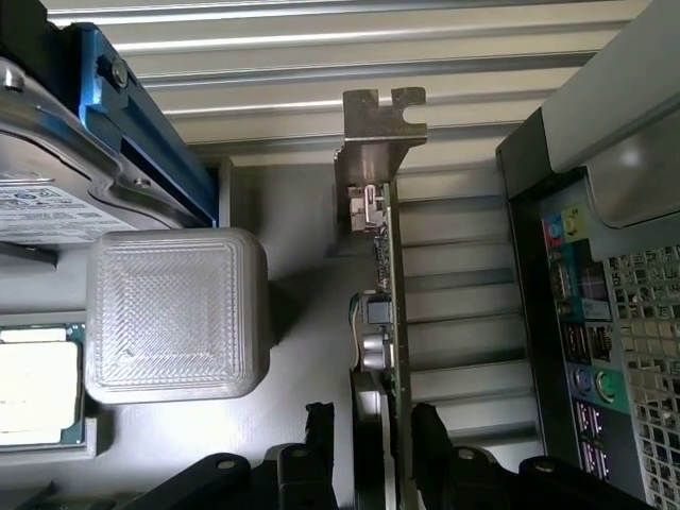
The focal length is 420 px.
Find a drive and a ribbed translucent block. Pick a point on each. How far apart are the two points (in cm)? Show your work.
Drive: at (53, 176), depth ≈ 10.4 cm
Ribbed translucent block: at (176, 312), depth ≈ 6.7 cm
Difference across the image ≈ 5.5 cm
Depth difference = 10.4 - 6.7 = 3.7 cm
Distance = √(difference across the image² + depth difference²) = √(5.5² + 3.7²) = 6.6 cm
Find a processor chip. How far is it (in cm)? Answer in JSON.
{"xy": [33, 388], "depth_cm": 18.2}
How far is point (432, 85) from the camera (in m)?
0.233
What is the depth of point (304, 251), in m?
0.212
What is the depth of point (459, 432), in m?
0.209
